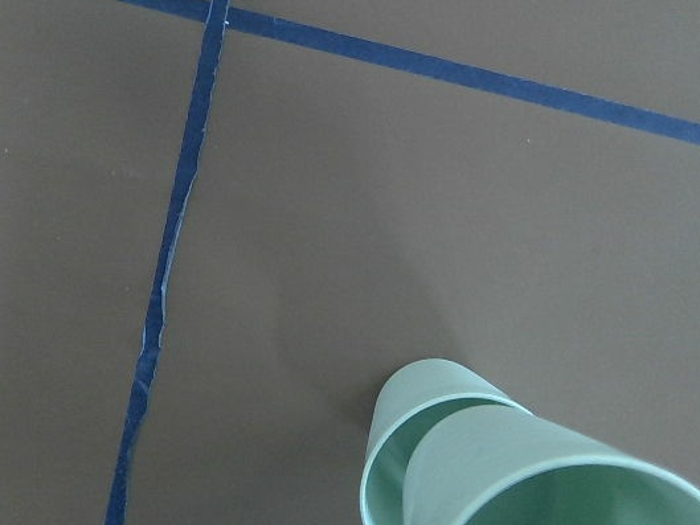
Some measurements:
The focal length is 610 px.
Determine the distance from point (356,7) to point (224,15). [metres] It comes to 0.061 metres.
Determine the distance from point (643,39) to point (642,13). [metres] It comes to 0.012 metres.
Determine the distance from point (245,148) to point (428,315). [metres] It comes to 0.119 metres.
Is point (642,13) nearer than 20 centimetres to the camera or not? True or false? false
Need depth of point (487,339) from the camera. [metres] Estimated at 0.303 metres.
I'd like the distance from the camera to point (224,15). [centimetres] I'd estimate 28.2 centimetres.
